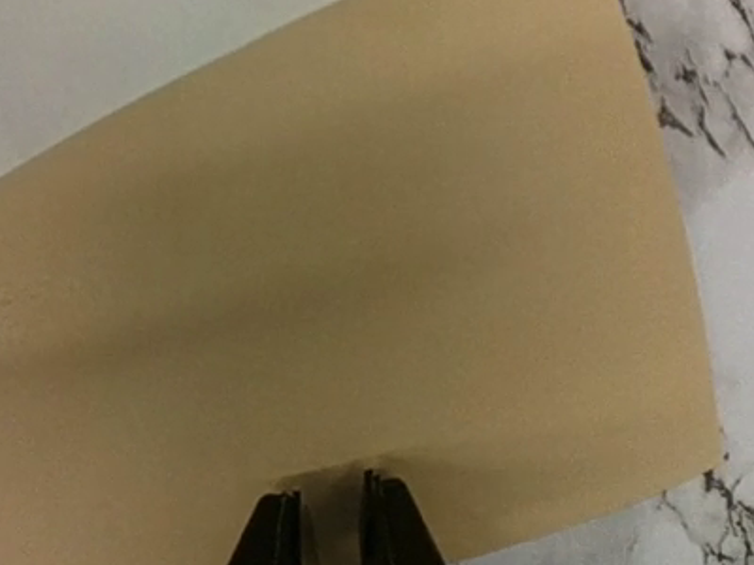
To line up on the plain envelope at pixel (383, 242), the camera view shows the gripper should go up.
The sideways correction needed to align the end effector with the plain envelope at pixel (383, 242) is 0.9 centimetres right.
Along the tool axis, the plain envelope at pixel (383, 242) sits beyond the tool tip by 2.0 centimetres.
